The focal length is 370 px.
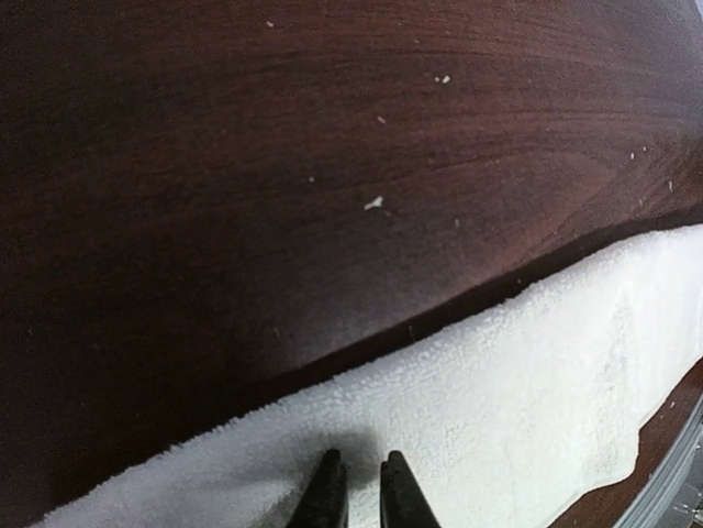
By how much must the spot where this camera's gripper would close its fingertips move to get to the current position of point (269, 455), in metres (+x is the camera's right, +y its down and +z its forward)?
(-0.024, -0.007, -0.009)

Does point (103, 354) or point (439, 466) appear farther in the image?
point (439, 466)

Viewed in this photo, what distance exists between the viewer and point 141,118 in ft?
0.228

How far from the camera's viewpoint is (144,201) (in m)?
0.072

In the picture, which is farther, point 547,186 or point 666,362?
point 666,362

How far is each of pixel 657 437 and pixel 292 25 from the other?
35.0cm

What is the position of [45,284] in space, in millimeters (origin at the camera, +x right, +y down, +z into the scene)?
(-72, 2, 63)

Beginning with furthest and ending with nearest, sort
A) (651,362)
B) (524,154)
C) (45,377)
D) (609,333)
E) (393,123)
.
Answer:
(651,362) > (609,333) > (524,154) > (393,123) > (45,377)

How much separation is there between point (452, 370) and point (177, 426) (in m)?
0.078

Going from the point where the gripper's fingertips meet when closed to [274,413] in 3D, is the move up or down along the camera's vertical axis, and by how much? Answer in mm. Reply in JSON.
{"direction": "up", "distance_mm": 19}

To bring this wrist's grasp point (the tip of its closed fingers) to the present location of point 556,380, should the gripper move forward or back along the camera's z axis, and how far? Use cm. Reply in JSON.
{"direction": "forward", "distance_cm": 3.4}

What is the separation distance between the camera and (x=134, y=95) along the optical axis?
68 mm

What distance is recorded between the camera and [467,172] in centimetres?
10.7

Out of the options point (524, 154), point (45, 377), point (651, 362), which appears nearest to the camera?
point (45, 377)

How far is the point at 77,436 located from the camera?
67 millimetres

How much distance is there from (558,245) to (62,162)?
159 millimetres

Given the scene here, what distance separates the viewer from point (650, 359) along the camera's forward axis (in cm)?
17.1

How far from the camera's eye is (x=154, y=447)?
76 mm

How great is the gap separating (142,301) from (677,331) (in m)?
0.295

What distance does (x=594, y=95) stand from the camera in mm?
138

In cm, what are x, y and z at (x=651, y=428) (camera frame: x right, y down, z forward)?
(21.9, 11.5, 20.3)

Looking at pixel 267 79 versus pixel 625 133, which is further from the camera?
pixel 625 133

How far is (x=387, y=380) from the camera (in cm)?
9.7

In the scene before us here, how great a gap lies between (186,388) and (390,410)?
0.054 m

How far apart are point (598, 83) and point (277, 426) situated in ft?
0.648

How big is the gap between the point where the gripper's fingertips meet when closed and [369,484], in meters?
0.009

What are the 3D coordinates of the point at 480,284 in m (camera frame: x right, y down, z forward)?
(0.038, 0.003, 0.112)
